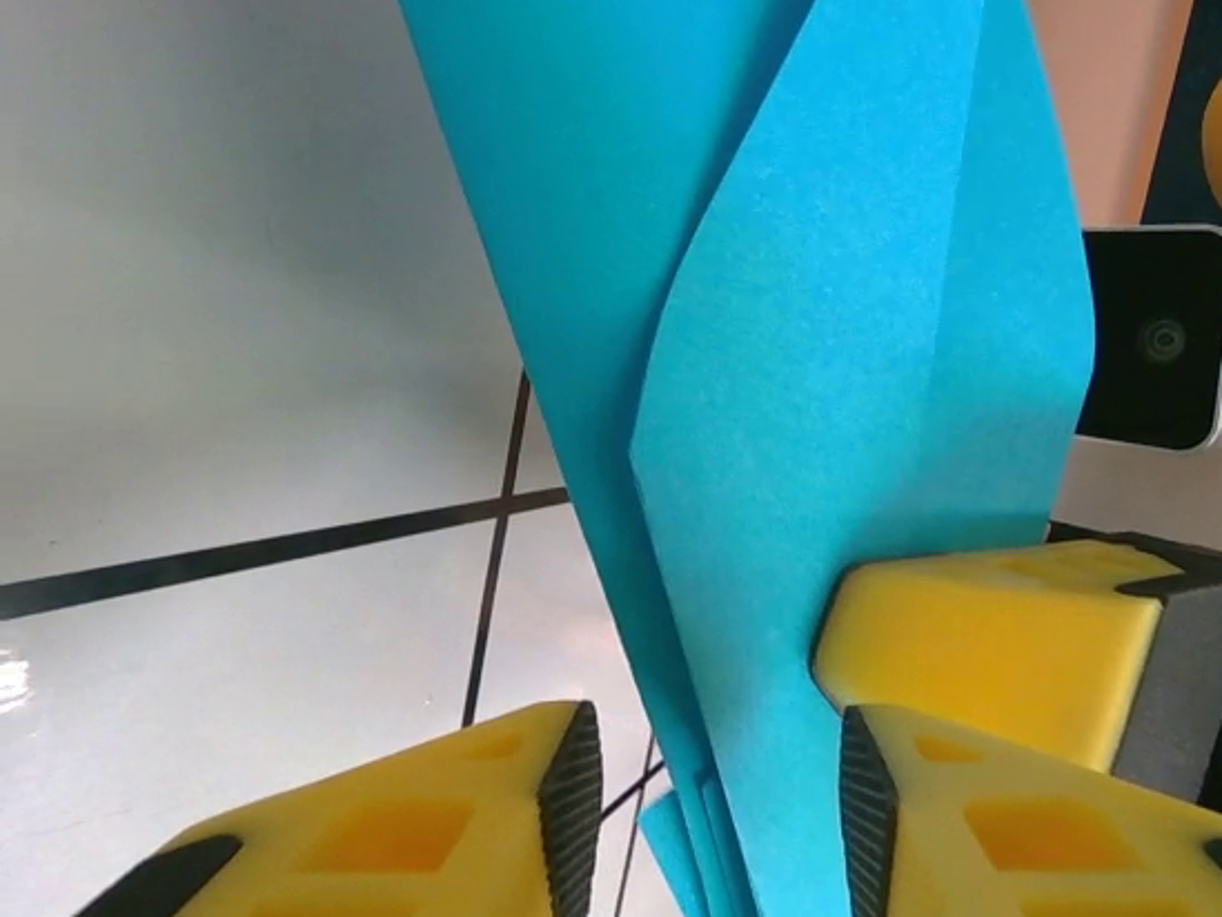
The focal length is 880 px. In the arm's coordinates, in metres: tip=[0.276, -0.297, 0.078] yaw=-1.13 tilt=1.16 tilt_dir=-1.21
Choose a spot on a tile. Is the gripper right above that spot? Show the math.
Tile: at (170, 706)
Spot straight below the gripper: (249, 570)
Error right in the picture ~ -0.016 m
Error up in the picture ~ -0.011 m
Picture right, in the arm's axes = (cos(yaw), sin(yaw)) = (cos(-1.13), sin(-1.13)) = (0.427, -0.904)
Picture up, in the arm's axes = (-sin(yaw), cos(yaw)) = (0.904, 0.427)
Move = error right * picture right + error up * picture up = -0.016 * (0.427, -0.904) + (-0.011) * (0.904, 0.427) = (-0.017, 0.010) m
Goal = tip + move = (0.276, -0.297) + (-0.017, 0.010) = (0.259, -0.287) m
Distance to move = sqrt((-0.017)**2 + 0.010**2) = 0.01972 m
Lined up (within 0.02 m)? 0.01972 < 0.02, so yes
